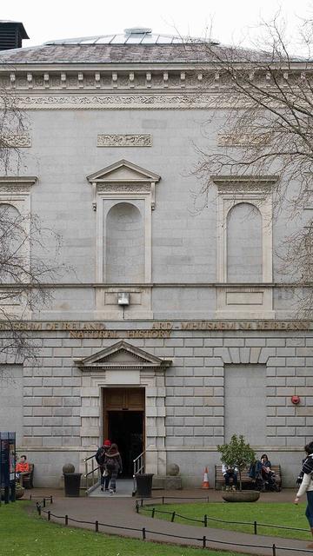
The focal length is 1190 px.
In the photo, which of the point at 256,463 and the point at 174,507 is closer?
the point at 174,507

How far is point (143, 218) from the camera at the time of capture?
41.0 metres

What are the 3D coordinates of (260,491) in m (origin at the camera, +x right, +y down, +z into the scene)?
(3.37, 6.92, 38.53)

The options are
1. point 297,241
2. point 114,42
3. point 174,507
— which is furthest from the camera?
point 114,42

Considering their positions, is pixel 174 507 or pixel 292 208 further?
pixel 292 208

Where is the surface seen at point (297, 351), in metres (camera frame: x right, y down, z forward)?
(4.80, 2.49, 40.38)

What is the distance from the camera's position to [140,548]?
2259cm

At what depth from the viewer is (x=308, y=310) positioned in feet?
115

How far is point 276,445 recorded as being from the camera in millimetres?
40000

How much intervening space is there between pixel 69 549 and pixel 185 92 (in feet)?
73.0

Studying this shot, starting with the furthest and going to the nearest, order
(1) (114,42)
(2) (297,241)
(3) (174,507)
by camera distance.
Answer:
(1) (114,42), (2) (297,241), (3) (174,507)

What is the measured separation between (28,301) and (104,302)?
378 centimetres

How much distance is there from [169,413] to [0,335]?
6.34m

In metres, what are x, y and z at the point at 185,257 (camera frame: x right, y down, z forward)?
(1.00, -0.70, 40.78)

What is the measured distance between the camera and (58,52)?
4403cm

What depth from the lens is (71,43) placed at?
4659 centimetres

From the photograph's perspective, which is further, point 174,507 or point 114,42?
point 114,42

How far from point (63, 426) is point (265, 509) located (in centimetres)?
1111

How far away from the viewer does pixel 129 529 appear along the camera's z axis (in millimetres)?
25656

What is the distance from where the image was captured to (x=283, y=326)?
132 ft

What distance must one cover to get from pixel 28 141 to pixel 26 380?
832 centimetres

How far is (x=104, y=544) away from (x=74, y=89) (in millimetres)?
21708

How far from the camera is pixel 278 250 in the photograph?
133 ft
